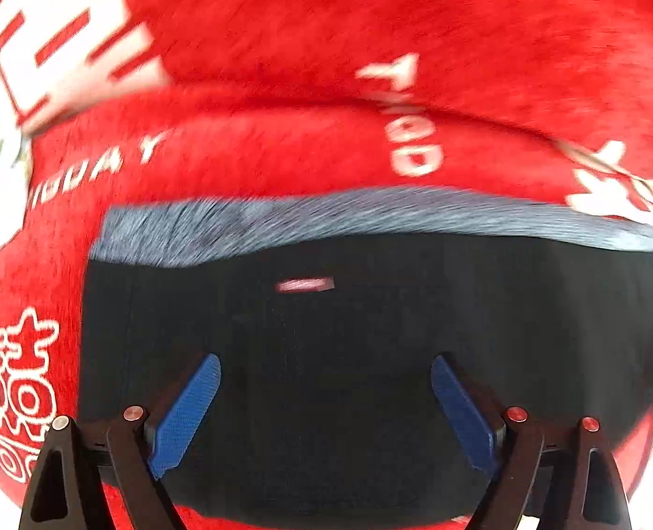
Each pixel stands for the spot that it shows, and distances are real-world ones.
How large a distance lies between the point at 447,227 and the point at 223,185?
147 mm

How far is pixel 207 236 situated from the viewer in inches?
6.41

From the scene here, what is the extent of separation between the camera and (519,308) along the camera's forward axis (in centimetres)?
15.2

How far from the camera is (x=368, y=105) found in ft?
0.668

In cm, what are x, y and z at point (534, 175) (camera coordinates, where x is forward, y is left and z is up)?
(19.4, -18.0, 7.8)

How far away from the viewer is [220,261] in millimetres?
160

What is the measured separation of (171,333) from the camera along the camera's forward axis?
14.9cm

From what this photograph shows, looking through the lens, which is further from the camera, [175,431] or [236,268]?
[236,268]

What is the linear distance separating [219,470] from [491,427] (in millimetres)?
145

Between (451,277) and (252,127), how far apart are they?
0.565 feet

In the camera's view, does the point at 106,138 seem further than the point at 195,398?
Yes

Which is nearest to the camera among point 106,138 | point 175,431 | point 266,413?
point 175,431

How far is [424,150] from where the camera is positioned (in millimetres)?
194

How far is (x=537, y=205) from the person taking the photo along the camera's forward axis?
17.6cm

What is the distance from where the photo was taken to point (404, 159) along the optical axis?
0.191m

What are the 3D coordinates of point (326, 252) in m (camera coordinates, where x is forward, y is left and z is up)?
(0.162, 0.000, 0.007)

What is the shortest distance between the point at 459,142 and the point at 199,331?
22.8cm

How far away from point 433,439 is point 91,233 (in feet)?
0.872

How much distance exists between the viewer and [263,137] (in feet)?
0.627

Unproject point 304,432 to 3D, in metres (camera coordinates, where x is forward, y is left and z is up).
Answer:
(0.134, 0.012, -0.089)

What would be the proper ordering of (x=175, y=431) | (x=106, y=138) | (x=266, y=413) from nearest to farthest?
(x=175, y=431) → (x=266, y=413) → (x=106, y=138)

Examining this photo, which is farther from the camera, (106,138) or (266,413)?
(106,138)

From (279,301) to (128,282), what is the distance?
0.337ft
